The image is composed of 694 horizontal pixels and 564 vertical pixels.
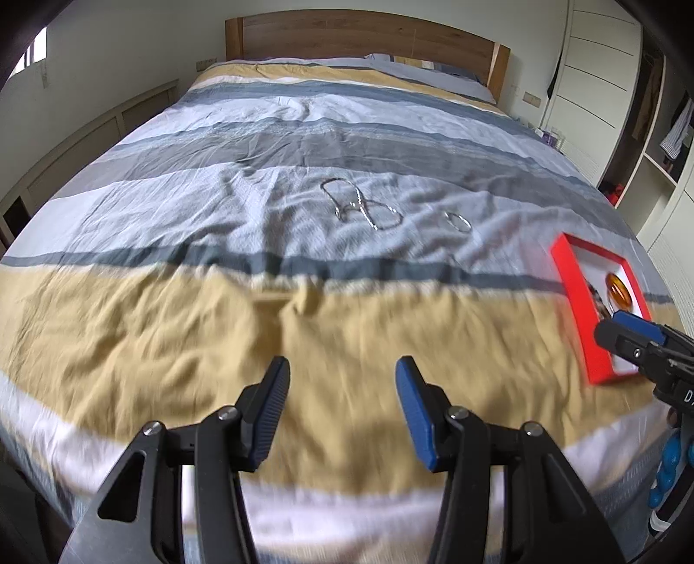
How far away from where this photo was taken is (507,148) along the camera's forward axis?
54.9 centimetres

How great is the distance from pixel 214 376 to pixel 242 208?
19.7cm

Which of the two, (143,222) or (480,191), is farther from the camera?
(480,191)

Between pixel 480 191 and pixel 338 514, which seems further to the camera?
pixel 480 191

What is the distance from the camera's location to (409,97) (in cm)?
80.0

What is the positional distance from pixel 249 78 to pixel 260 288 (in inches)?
49.75

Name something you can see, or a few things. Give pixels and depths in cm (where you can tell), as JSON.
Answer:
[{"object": "wooden headboard", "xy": [359, 39]}, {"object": "striped duvet", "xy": [216, 303], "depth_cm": 20.3}, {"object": "silver chain necklace", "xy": [359, 207]}, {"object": "silver bangle", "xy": [457, 222]}, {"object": "white wardrobe", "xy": [598, 78]}]

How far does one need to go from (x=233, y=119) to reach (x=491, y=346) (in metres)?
0.692

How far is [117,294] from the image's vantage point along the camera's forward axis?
0.197 m

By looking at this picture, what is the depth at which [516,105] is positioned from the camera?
129.7cm

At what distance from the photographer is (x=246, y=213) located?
275 mm

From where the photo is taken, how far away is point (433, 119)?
24.37 inches

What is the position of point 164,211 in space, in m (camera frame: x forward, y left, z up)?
(0.272, 0.227, 0.103)

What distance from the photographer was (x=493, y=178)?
1.310 ft

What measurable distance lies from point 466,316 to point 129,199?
0.473 meters

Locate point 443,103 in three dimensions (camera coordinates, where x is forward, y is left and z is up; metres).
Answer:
(0.830, -0.408, 0.767)

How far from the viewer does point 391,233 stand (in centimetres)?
27.4

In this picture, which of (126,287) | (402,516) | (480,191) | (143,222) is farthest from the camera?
(480,191)
